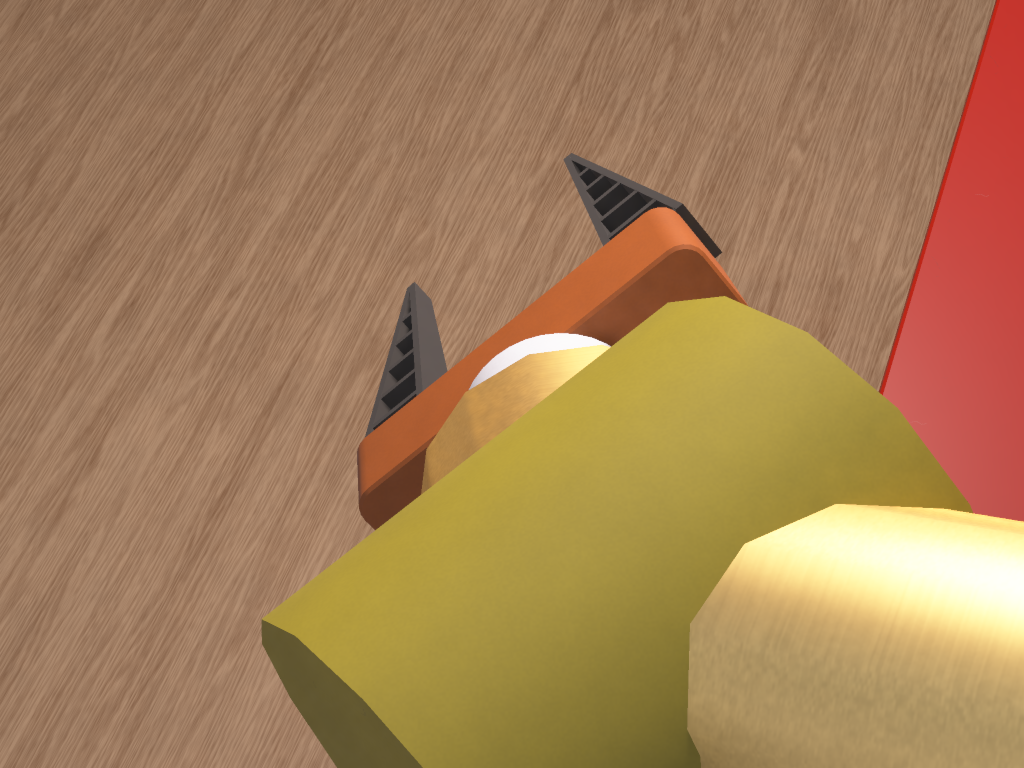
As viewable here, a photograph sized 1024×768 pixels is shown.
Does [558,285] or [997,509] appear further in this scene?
[997,509]

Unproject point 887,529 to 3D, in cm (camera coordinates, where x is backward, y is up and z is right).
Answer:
(-27.4, -2.6, 6.8)

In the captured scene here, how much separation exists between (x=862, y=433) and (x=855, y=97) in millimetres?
2022

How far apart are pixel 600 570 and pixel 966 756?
0.070m

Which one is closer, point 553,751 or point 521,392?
point 553,751

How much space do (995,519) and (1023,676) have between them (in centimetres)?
4.7

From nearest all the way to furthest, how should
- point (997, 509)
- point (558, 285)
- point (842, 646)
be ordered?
point (842, 646)
point (558, 285)
point (997, 509)

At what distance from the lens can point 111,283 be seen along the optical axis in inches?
80.87

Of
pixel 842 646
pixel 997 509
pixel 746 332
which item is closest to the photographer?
pixel 842 646

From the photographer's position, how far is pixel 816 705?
25.6 centimetres

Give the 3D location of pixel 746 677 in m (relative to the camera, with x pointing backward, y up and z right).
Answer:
(-0.264, -0.051, 0.041)

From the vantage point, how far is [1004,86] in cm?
107.8

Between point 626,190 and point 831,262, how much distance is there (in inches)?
63.68

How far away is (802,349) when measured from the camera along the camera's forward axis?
0.982 feet

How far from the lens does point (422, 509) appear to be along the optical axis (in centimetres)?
30.5

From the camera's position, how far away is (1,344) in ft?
6.574

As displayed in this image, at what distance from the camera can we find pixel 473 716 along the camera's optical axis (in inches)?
10.27

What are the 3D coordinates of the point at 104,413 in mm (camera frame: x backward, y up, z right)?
(-1947, -38, -521)

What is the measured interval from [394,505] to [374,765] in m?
0.136

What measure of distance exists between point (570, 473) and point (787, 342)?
51mm

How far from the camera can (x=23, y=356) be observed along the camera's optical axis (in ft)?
6.541

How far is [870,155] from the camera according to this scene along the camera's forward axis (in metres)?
2.161

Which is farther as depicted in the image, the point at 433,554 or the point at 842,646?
the point at 433,554
